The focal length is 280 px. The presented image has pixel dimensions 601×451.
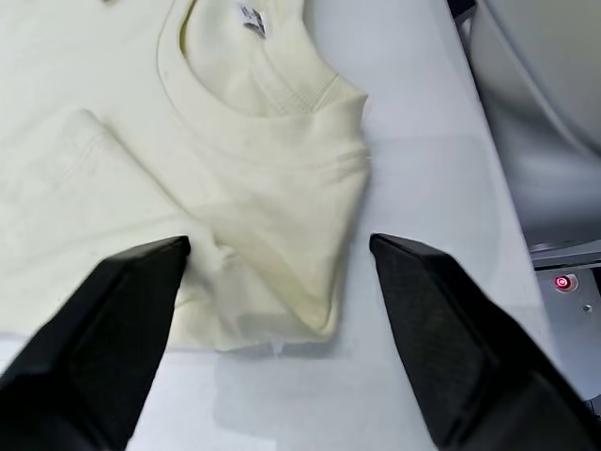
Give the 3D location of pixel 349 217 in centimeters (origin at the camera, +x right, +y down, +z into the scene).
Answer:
(1.9, -0.8, 10.4)

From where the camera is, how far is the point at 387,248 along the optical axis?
8.3cm

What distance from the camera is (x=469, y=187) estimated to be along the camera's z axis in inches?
4.44

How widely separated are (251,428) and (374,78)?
15.6 cm

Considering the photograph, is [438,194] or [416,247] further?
[438,194]

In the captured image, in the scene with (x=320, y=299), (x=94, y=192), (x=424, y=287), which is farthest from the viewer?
(x=94, y=192)

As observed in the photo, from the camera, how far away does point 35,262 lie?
13.1 centimetres

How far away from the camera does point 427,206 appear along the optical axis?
0.366ft

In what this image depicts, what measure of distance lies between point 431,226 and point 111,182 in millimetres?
141

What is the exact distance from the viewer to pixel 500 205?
0.358 ft

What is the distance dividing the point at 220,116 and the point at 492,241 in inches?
4.77

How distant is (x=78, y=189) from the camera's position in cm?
13.6

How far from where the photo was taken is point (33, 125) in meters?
0.165

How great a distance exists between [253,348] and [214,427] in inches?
1.22

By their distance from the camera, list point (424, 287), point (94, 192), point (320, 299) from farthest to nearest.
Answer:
point (94, 192) → point (320, 299) → point (424, 287)

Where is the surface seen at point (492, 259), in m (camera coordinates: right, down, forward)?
(0.071, 0.008, 0.104)

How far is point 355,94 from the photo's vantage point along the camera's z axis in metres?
0.111

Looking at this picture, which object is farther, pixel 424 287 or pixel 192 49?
pixel 192 49

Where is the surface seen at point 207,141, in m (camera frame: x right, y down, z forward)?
(-0.040, -0.043, 0.125)

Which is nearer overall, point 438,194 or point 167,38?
point 438,194

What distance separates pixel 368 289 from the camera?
0.344ft

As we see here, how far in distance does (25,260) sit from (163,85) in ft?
0.351

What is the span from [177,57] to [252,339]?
0.473 ft
